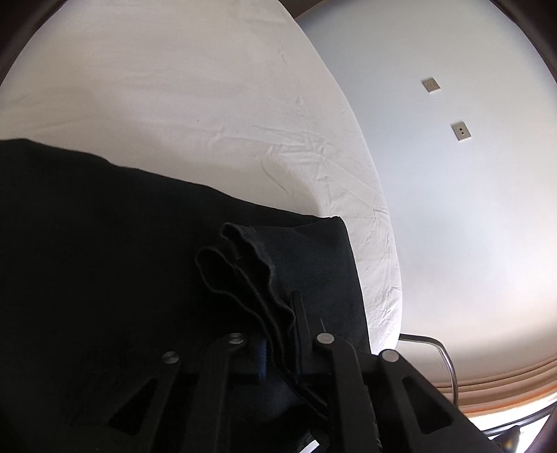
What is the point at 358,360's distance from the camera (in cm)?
6.7

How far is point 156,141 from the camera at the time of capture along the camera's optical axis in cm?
12.3

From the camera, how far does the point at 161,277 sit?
98 millimetres

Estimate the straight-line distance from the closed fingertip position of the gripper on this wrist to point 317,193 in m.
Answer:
0.135

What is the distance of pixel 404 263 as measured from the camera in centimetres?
106.4

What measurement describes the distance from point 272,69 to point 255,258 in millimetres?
280

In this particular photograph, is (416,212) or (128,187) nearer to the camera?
(128,187)

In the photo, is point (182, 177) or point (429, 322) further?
point (429, 322)

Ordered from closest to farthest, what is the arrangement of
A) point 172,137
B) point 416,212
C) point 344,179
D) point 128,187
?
point 128,187
point 172,137
point 344,179
point 416,212

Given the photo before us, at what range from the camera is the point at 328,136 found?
0.280 meters

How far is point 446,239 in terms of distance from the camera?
34.37 inches

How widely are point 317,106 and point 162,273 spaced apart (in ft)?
1.042

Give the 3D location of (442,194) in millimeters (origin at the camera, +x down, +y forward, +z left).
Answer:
(-223, 841, -840)

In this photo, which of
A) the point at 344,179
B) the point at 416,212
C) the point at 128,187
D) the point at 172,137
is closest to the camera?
the point at 128,187

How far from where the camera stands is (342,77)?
3.664 feet

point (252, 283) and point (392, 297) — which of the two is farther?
point (392, 297)

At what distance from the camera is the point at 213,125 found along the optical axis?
6.25 inches

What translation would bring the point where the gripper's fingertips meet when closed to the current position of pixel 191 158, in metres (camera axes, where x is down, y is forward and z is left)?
(-0.094, 0.011, 0.064)

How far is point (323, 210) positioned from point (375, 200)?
0.154 metres

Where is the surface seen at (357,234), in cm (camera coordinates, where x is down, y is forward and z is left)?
(-0.5, 26.0, -10.0)

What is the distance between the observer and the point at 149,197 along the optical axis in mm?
102

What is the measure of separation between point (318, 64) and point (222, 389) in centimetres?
54.4

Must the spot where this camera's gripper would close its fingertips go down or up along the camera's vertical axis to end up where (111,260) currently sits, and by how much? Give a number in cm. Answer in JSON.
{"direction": "up", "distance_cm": 2.4}

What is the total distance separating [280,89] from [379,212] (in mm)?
243

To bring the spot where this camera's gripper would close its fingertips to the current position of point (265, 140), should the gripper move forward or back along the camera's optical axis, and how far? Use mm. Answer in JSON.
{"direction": "forward", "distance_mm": 64}

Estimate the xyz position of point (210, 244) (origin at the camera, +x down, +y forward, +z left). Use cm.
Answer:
(0.3, 12.0, 3.9)

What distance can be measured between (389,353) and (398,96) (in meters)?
1.376
